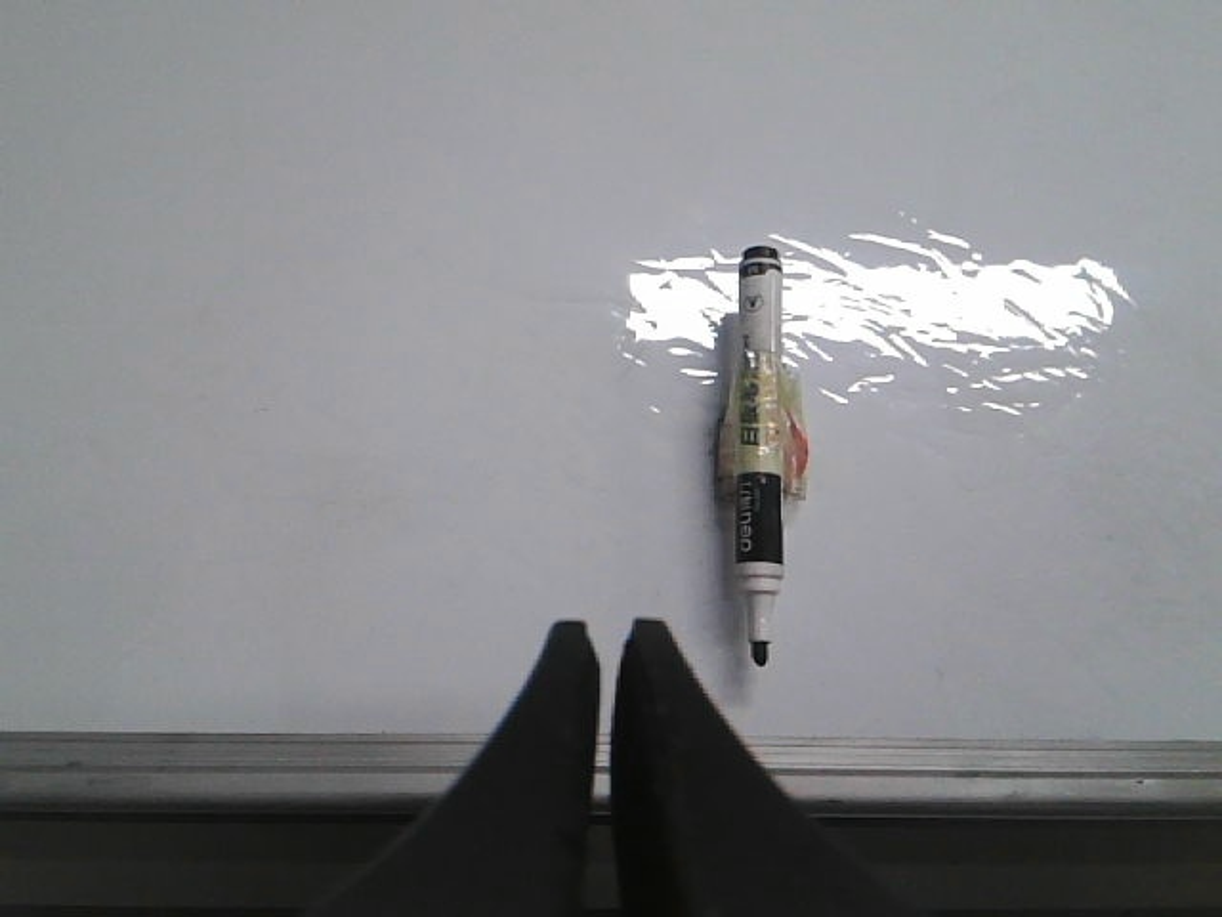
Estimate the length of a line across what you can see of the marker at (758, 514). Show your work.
True span ≈ 13.6 cm
Opposite edges: (758, 247), (758, 663)
Span in pixels = 663 − 247 = 416 px
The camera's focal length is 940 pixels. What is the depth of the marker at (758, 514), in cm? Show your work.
Distance = focal length × true span / span in pixels = 940 × 13.6 / 416 = 30.7 cm
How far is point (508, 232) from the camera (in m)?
0.35
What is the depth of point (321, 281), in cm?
33.3
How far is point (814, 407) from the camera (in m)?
0.33
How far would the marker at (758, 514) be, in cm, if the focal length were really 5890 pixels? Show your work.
Distance = focal length × true span / span in pixels = 5890 × 13.6 / 416 = 192.6 cm
